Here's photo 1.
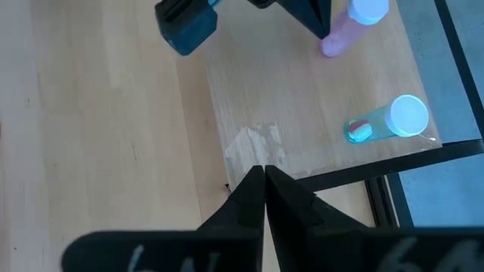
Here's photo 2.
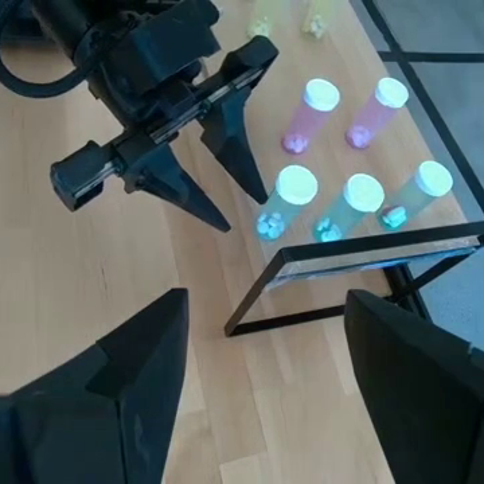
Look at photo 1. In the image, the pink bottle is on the right.
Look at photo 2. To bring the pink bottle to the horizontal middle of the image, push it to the left.
